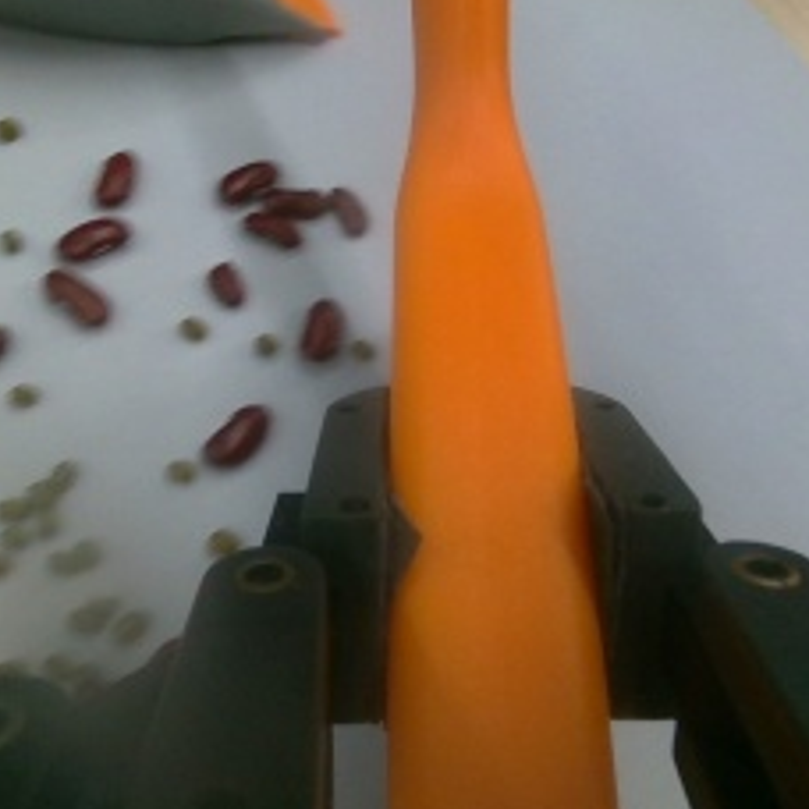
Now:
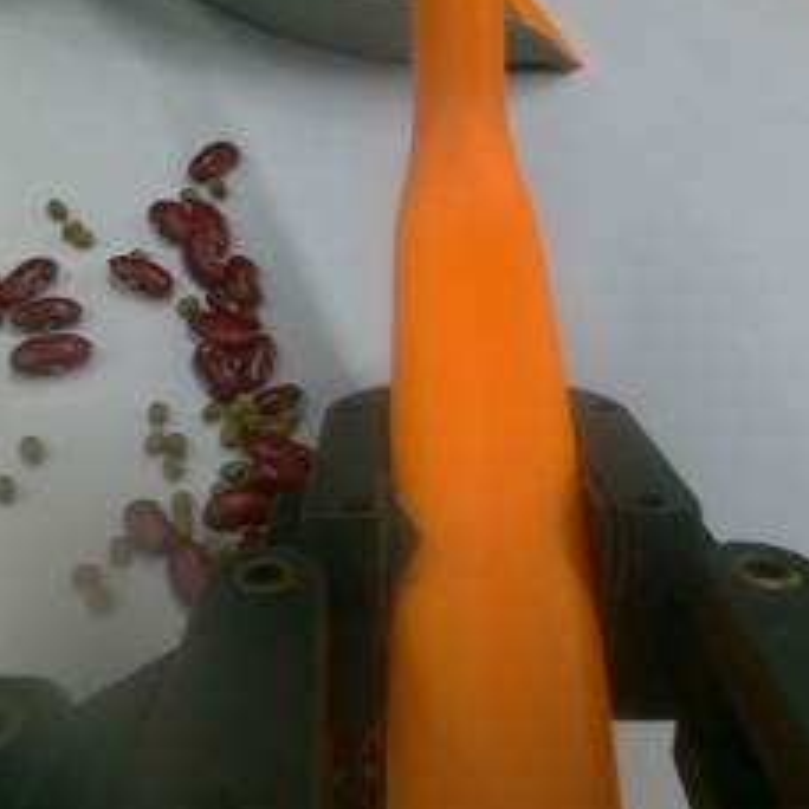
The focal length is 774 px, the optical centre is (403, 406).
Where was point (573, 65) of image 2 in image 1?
[328, 34]
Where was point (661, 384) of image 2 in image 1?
hidden
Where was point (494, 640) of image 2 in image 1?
moved
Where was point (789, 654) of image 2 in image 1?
on the gripper
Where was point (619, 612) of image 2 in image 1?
on the gripper
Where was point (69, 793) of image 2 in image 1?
on the gripper
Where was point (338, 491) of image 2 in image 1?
on the gripper
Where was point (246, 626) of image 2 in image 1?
on the gripper
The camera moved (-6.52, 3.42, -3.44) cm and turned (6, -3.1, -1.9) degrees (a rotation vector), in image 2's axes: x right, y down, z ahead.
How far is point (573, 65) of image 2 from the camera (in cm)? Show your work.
Match in image 1: (328, 34)
Lens distortion: small
Corrected for the turn = (328, 34) rotated by (-6, 3.1, 1.9) degrees = (383, 129)
Shift in x = 383 - 573 = -190 px
Pixels from centre = 383 - 403 = -20 px
Depth = (focal length * move right - pixels from centre * move ahead) / shift = (774 * (-6.52) - (-20) * (-3.44)) / (-190) = (-5046.48 - 68.8) / (-190) = -5115.28 / (-190) = 26.9 cm
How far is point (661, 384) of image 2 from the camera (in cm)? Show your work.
Match in image 1: hidden, so can't triangulate
Depth by eye: about 19.1 cm
